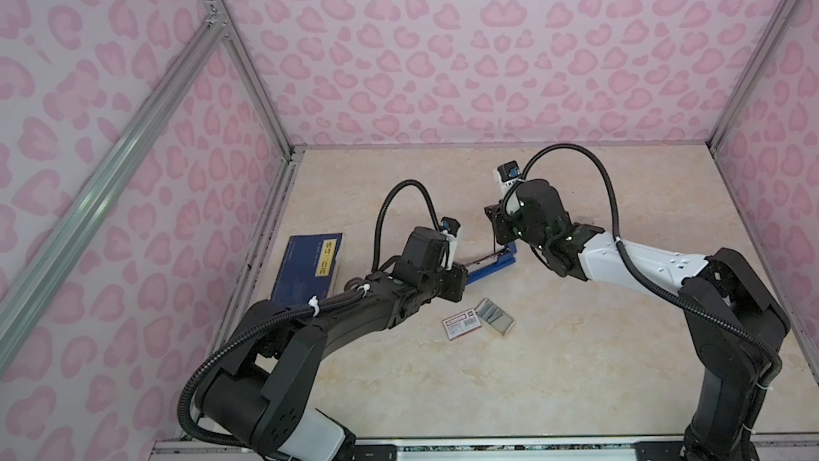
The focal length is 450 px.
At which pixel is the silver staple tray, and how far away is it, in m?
(487, 309), 0.927 m
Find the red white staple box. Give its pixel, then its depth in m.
(457, 326), 0.899 m
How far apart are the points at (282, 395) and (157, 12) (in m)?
0.720
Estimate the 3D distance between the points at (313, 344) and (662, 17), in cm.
94.4
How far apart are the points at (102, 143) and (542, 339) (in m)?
0.818
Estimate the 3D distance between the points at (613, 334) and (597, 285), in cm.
10.7
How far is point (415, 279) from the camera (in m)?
0.714
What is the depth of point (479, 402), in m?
0.821
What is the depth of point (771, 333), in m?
0.501
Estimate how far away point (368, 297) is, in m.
0.605
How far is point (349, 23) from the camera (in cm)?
98.7
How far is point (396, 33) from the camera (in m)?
1.009
